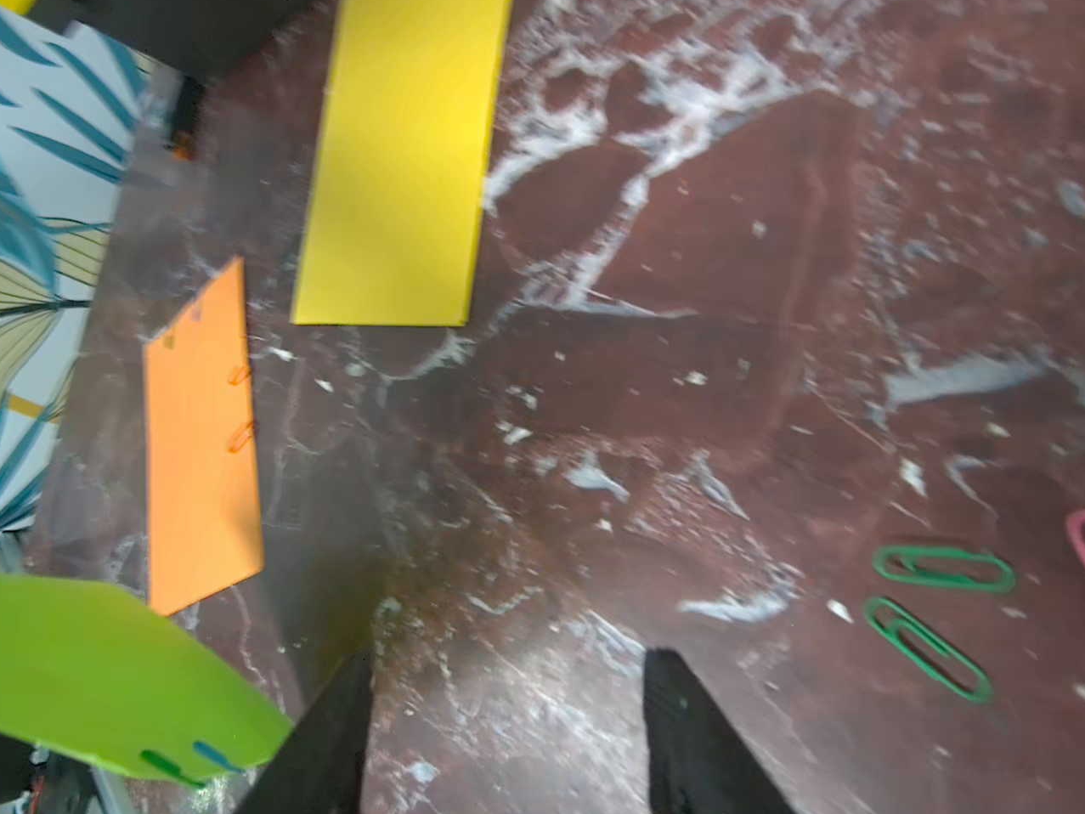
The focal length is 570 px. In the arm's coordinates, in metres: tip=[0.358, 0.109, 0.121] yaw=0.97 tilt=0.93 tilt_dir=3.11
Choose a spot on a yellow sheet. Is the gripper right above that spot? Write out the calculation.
Yellow sheet: at (410, 116)
Where the gripper would land: (712, 609)
Offset right in the picture: about -0.146 m
Offset up in the picture: about 0.231 m
Picture right, in the arm's axes = (cos(yaw), sin(yaw)) = (cos(0.97), sin(0.97)) = (0.565, 0.825)
Picture up, in the arm's axes = (-sin(yaw), cos(yaw)) = (-0.825, 0.565)
Move = offset right * picture right + offset up * picture up = -0.146 * (0.565, 0.825) + 0.231 * (-0.825, 0.565) = (-0.273, 0.010) m
Goal = tip + move = (0.358, 0.109) + (-0.273, 0.010) = (0.085, 0.119) m
Distance to move = sqrt((-0.273)^2 + 0.010^2) = 0.273 m
Lined up (within 0.02 m)? 0.273 >= 0.02, so no
